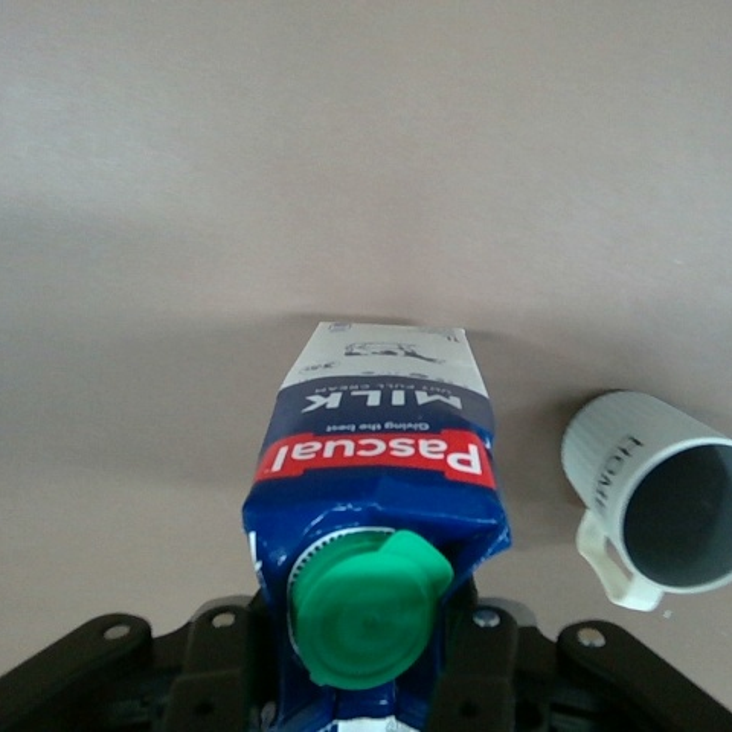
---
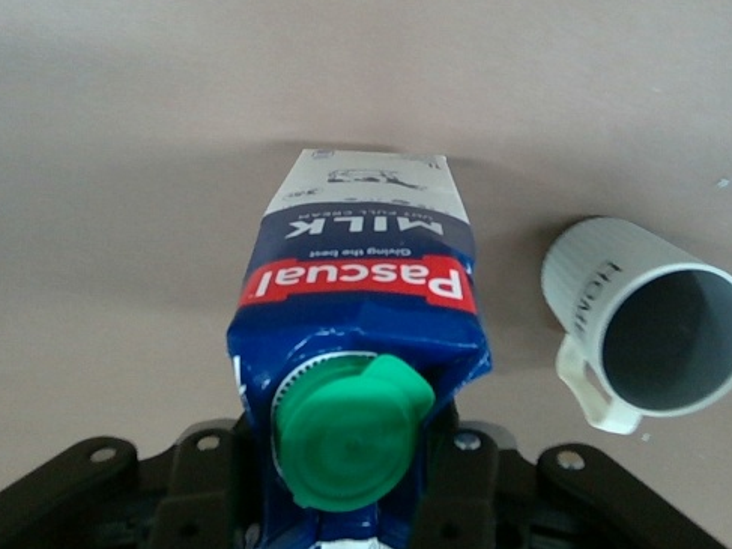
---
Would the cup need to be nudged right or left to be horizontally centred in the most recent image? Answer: left
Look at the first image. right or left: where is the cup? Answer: right
